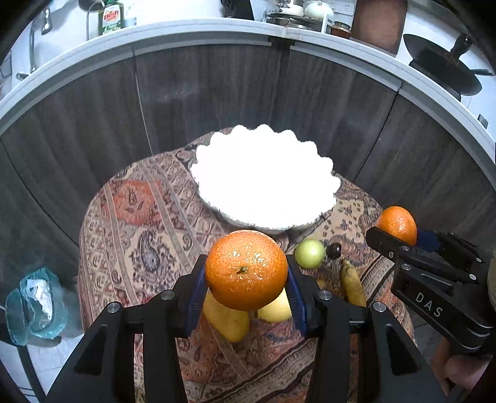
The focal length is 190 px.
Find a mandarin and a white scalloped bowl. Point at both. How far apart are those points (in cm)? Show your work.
Mandarin: at (245, 265), depth ≈ 8.9 cm
White scalloped bowl: at (269, 182), depth ≈ 40.6 cm
Offset in the image plane ≈ 10.0 cm
Depth offset = 40.6 - 8.9 = 31.7 cm
Distance = √(offset in the image plane² + depth offset²) = √(10.0² + 31.7²) = 33.2 cm
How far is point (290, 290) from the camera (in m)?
0.09
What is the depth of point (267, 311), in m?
0.22
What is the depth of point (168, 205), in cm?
34.9
